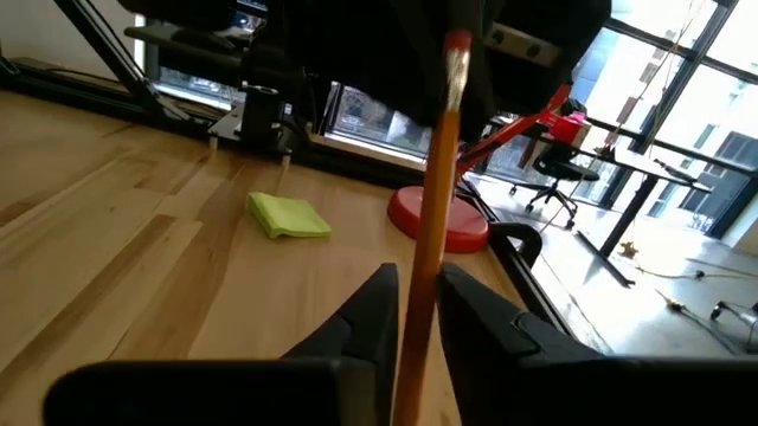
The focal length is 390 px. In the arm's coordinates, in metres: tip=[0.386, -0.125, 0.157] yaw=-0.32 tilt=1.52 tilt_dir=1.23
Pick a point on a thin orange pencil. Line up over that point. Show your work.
Thin orange pencil: at (429, 241)
Spot straight below the gripper: (424, 279)
Gap right in the image ≈ -0.003 m
Gap up in the image ≈ -0.002 m
Image right, in the arm's axes = (cos(yaw), sin(yaw)) = (cos(-0.32), sin(-0.32)) = (0.949, -0.315)
Image up, in the arm's axes = (-sin(yaw), cos(yaw)) = (0.315, 0.949)
Move = gap right · image right + gap up · image up = -0.003 · (0.949, -0.315) + (-0.002) · (0.315, 0.949) = (-0.003, -0.001) m
Goal = tip + move = (0.386, -0.125) + (-0.003, -0.001) = (0.383, -0.126) m
Length of the move = √((-0.003)² + (-0.001)²) = 0.003 m
Lined up before moving (within 0.02 m)? 0.003 < 0.02, so yes
